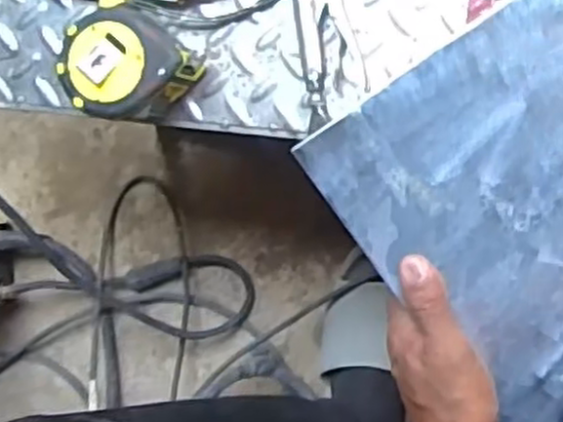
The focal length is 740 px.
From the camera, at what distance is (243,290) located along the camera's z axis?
0.883 meters

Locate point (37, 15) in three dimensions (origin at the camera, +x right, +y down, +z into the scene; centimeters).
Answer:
(-17.7, -14.9, 60.2)

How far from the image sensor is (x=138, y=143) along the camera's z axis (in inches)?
36.07

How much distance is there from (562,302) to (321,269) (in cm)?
42.5

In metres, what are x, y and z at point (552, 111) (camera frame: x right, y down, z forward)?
(0.166, -0.061, 0.431)

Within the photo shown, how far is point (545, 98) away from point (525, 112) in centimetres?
1.5

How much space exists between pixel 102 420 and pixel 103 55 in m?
0.238

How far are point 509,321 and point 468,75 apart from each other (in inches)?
6.28

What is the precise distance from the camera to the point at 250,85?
54.9cm

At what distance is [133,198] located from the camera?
0.920 m

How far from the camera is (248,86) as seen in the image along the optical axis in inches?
21.64

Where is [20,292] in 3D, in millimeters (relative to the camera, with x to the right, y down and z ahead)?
(-289, 91, 964)

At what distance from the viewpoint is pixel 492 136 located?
17.36 inches

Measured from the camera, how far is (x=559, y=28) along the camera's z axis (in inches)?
16.54

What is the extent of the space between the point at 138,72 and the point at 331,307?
0.377 metres

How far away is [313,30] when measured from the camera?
51.7 centimetres

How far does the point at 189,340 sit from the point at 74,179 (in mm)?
237

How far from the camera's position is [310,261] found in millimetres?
859
